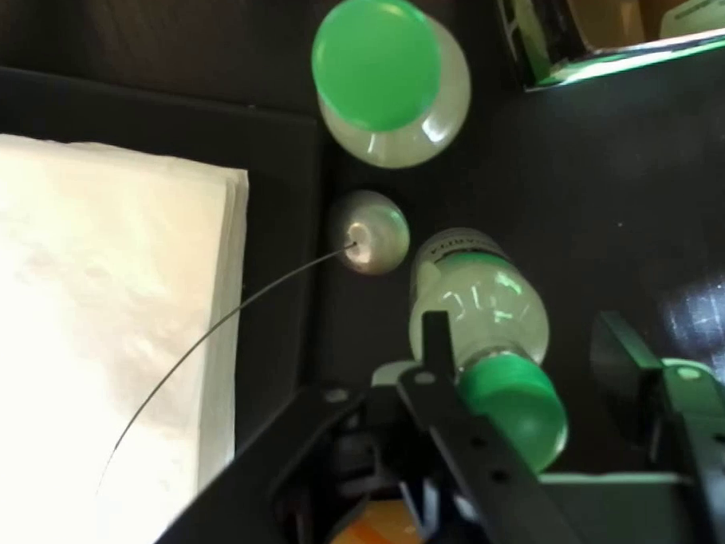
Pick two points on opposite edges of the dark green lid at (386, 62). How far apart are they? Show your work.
Real size ≈ 2.5 cm
Edge pixels: (312, 62), (439, 62)
Apparent size = 439 - 312 = 127 px
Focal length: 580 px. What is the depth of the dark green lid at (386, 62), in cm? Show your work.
Distance from the camera = focal length * real size / apparent size = 580 * 2.5 / 127 = 11.4 cm
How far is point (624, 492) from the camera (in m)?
0.093
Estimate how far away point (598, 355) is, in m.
0.171
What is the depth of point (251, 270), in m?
0.255
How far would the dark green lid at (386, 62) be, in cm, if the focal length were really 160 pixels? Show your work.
Distance from the camera = focal length * real size / apparent size = 160 * 2.5 / 127 = 3.1 cm
